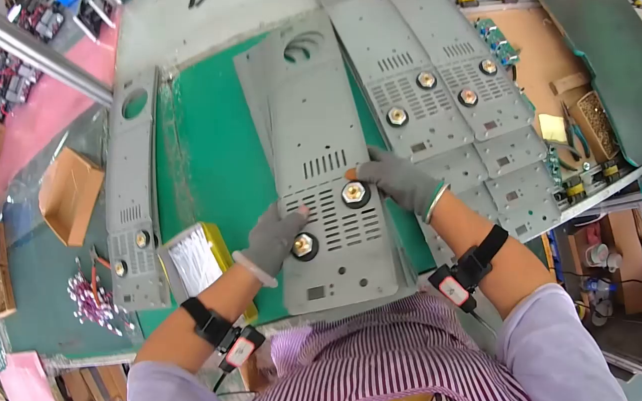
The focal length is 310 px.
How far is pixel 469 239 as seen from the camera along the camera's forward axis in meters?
0.316

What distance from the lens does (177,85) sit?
0.646 metres

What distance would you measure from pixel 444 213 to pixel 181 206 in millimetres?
507

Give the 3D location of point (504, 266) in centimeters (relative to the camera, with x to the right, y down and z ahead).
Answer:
(19.7, 7.1, 28.3)

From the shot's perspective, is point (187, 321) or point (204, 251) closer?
point (187, 321)

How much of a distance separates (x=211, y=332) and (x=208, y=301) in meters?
0.038

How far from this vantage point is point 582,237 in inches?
40.66

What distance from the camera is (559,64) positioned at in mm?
589

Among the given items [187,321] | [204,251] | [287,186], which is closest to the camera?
[187,321]

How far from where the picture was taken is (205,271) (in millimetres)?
553

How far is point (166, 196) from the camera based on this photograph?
610 mm

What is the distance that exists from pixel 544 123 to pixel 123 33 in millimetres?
1232

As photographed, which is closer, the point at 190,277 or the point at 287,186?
the point at 287,186

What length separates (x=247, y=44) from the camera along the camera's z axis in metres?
0.629

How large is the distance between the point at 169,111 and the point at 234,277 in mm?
476

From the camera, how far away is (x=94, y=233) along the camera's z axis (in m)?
0.618

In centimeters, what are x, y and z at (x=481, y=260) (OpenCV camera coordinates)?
(17.5, 6.6, 30.0)

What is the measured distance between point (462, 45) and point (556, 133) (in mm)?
336

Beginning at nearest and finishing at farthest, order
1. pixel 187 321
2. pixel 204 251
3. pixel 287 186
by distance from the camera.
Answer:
1. pixel 187 321
2. pixel 287 186
3. pixel 204 251

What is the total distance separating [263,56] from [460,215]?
50.5 cm

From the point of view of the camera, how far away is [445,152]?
0.485m

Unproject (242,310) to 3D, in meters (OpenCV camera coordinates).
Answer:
(-0.097, 0.133, 0.352)
